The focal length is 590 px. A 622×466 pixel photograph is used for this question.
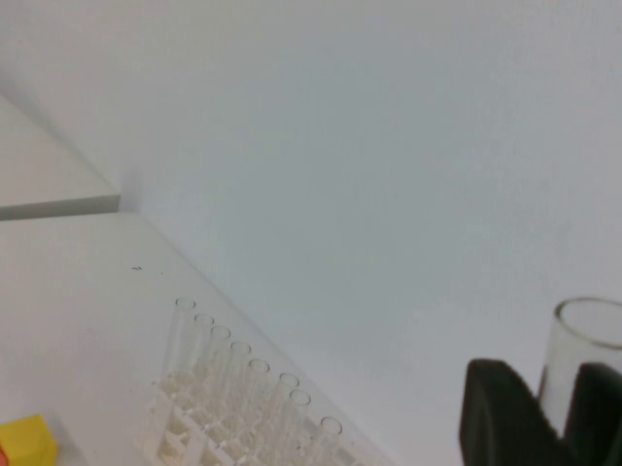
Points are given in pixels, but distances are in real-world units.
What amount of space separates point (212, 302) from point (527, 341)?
41.5cm

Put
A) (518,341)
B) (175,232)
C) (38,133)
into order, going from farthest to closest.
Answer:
(38,133)
(175,232)
(518,341)

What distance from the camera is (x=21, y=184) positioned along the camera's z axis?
89.1 centimetres

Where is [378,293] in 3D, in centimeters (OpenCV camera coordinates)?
(7.8, 5.5, 60.5)

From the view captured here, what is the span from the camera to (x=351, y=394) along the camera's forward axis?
65.1cm

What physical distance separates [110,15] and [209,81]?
26.0 centimetres

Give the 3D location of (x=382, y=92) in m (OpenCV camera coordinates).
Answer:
(0.077, -0.144, 0.572)

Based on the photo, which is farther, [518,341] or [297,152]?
[297,152]

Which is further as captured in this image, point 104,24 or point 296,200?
point 104,24

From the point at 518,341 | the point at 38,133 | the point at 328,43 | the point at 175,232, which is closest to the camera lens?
the point at 518,341

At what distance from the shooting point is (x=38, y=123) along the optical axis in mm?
1126

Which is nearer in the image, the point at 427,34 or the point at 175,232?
the point at 427,34

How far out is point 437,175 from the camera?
0.54m

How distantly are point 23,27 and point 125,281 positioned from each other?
2.104 feet

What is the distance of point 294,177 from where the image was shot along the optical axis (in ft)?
2.20

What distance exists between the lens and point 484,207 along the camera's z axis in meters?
0.51

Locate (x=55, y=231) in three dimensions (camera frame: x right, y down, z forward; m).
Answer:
(-0.338, -0.012, 0.810)

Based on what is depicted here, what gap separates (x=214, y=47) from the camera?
0.74 meters

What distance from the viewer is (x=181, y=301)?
47.2 centimetres

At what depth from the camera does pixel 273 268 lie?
0.72m

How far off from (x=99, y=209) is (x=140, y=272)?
211 mm

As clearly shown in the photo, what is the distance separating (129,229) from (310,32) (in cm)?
41.6

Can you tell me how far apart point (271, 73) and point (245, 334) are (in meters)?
0.32
